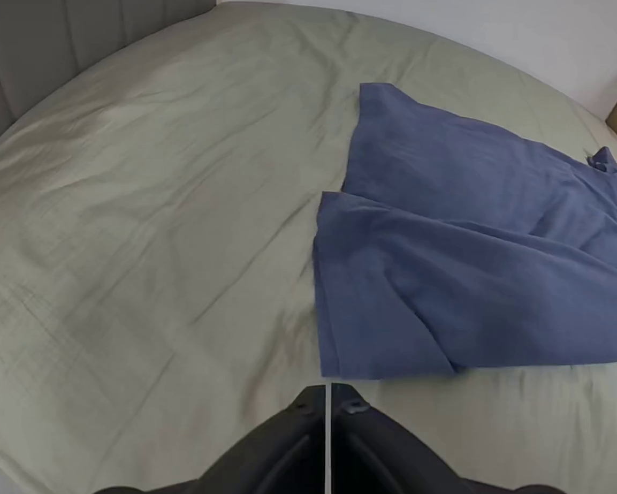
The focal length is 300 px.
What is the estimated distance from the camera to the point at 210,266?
0.641 feet

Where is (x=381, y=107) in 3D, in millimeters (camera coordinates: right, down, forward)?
(84, -166, 331)

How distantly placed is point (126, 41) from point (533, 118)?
86.1 centimetres

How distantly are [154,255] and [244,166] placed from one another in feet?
0.359

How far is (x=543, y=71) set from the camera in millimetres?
725

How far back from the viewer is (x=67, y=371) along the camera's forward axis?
0.457 ft

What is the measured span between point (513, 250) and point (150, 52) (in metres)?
0.637

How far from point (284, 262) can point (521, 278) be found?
0.593 feet

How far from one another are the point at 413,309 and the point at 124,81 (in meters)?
0.492

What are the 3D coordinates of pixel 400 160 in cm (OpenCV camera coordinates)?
(8.9, -8.5, 28.1)

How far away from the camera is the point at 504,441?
140 millimetres

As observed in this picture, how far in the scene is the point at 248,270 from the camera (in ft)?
0.644

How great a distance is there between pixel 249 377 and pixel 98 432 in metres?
0.097

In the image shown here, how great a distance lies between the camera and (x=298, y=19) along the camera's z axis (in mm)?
627

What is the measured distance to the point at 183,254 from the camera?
19.9cm

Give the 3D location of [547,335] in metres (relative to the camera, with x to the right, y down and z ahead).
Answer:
(0.178, 0.064, 0.174)

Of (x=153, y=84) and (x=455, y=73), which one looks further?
(x=455, y=73)

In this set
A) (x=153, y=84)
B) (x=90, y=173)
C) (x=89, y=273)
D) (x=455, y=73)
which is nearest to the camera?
(x=89, y=273)

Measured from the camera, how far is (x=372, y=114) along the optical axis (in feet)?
1.064

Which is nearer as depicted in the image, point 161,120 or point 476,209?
point 476,209

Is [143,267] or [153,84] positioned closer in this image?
[143,267]

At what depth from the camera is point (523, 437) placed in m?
0.141

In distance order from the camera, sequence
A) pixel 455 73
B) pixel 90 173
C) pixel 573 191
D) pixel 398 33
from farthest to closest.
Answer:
1. pixel 398 33
2. pixel 455 73
3. pixel 573 191
4. pixel 90 173
